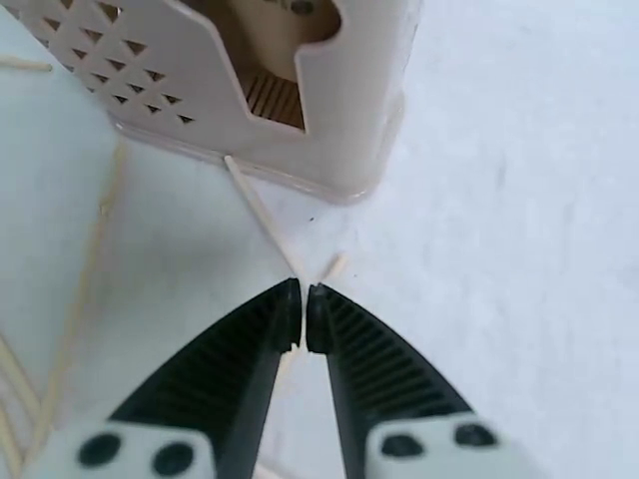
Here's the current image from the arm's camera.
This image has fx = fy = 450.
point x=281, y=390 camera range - 195 millimetres
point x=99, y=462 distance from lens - 70 millimetres
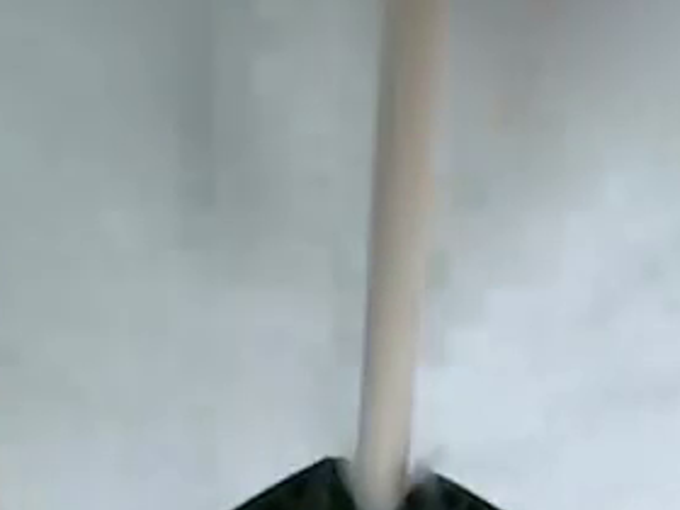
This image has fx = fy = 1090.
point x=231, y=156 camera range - 133 millimetres
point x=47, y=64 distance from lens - 131 millimetres
